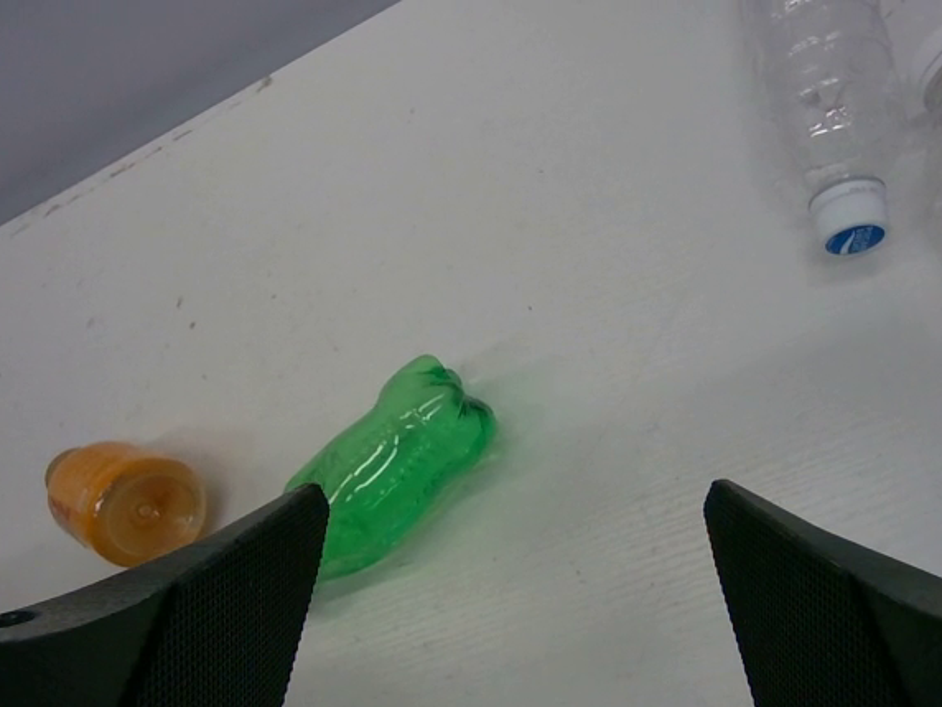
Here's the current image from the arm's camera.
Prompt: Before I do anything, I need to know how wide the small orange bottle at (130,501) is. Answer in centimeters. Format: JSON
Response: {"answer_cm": 6.1}

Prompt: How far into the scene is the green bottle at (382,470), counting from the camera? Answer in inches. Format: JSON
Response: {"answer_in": 12.6}

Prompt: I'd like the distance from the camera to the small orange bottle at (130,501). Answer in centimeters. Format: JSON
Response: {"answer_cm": 35.1}

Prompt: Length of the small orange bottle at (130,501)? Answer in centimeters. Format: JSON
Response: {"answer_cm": 9.7}

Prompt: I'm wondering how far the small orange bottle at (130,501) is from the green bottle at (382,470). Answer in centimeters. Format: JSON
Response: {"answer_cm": 14.9}

